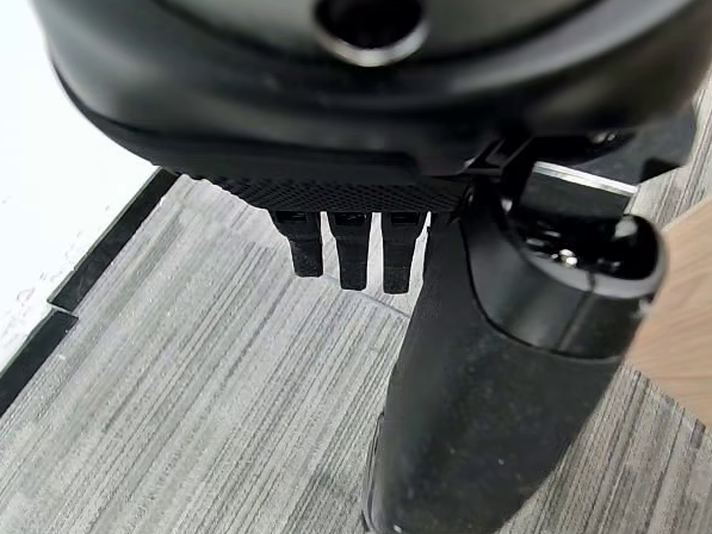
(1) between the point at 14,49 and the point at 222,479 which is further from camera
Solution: The point at 222,479
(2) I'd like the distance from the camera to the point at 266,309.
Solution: ~0.615 m
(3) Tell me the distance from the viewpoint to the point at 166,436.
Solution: ~0.563 m
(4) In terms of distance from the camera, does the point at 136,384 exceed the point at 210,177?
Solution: Yes
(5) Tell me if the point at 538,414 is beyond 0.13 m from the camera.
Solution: No
